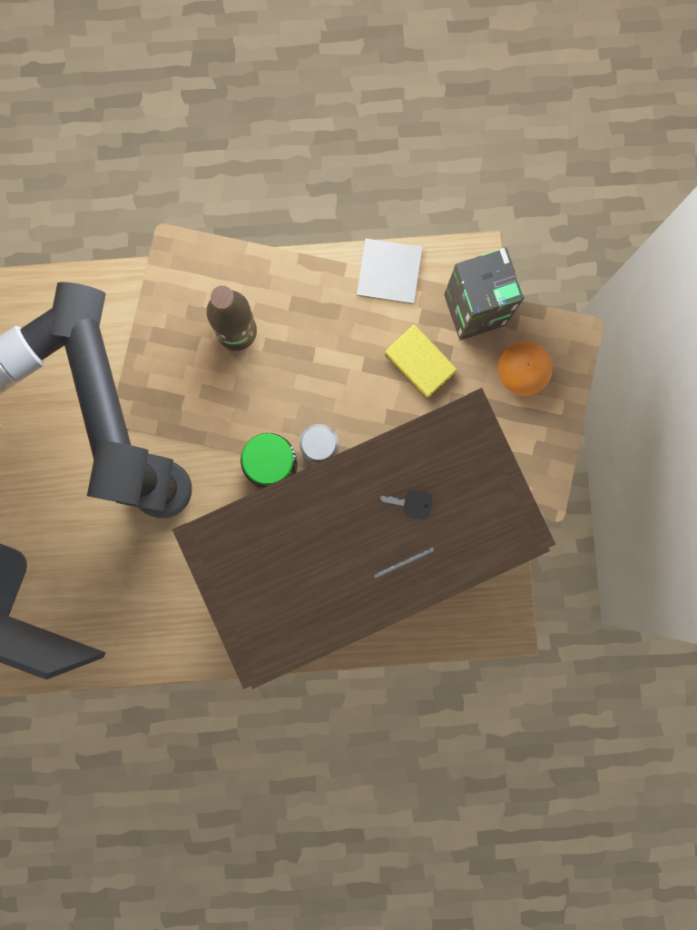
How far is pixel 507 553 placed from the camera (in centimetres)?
118.0

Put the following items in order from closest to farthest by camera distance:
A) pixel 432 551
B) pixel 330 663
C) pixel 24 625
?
1. pixel 432 551
2. pixel 24 625
3. pixel 330 663

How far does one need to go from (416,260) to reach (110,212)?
1.06 meters

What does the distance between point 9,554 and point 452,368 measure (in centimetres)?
69.3

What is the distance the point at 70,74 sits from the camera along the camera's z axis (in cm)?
272.1

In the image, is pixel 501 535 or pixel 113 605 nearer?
pixel 501 535

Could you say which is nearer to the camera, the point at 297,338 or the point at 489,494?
the point at 489,494

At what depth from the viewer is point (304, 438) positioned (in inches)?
67.30

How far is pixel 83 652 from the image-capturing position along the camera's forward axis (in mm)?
1642

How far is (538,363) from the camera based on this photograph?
5.854 feet

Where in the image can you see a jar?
(268, 460)

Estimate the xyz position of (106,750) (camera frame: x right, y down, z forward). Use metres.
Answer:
(-0.499, 0.589, 2.605)

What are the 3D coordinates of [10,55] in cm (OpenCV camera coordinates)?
(-72.9, -88.1, 272.3)

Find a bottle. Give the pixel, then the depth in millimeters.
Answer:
(231, 318), 1684 millimeters

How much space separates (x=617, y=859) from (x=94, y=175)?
180.4 centimetres

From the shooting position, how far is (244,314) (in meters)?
1.70

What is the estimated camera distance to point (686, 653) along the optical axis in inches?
103.52

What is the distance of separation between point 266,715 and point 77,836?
45.8 cm

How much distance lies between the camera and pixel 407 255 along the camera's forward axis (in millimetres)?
1857
